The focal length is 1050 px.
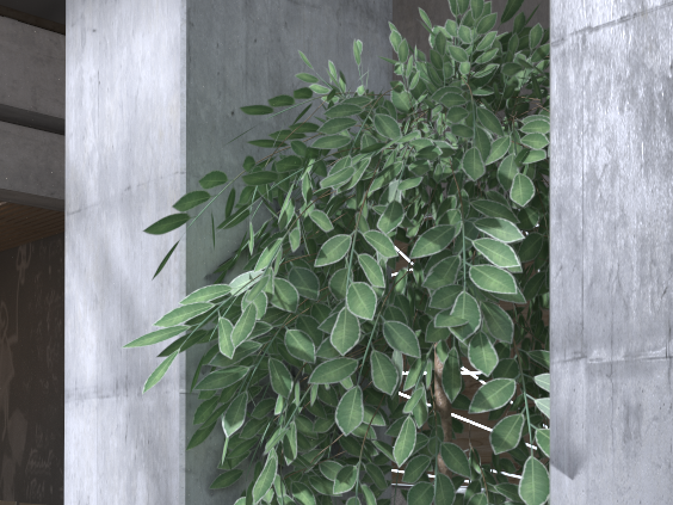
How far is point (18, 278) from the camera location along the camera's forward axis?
909 centimetres

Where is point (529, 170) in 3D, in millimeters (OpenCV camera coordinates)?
(271, -113, 1512)

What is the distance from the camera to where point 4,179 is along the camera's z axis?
283 inches

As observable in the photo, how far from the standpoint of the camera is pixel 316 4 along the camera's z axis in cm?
206

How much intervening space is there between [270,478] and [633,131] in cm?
60

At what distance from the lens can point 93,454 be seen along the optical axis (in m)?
1.92

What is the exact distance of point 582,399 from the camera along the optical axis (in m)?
1.15

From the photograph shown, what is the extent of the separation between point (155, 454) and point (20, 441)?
7513 millimetres

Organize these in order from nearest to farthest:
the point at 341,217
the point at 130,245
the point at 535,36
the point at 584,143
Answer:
the point at 584,143, the point at 535,36, the point at 341,217, the point at 130,245

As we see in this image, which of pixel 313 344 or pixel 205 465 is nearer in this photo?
pixel 313 344

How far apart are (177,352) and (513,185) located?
1.62 feet

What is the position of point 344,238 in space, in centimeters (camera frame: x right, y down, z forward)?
(1, -2, 137)

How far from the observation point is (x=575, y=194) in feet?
3.93

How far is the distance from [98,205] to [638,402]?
120 cm

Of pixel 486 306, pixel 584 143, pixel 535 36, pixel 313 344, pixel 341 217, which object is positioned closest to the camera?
pixel 584 143

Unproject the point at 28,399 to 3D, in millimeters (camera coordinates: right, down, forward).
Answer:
(-2589, 1222, 8755)

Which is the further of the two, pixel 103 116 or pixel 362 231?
pixel 103 116

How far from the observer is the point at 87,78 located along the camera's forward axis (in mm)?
2070

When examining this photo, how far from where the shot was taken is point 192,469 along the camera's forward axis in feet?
5.63

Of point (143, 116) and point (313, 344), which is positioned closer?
point (313, 344)

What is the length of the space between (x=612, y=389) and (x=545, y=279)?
0.35 metres

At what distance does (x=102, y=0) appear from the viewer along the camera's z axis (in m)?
2.06

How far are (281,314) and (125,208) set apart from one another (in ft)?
1.71
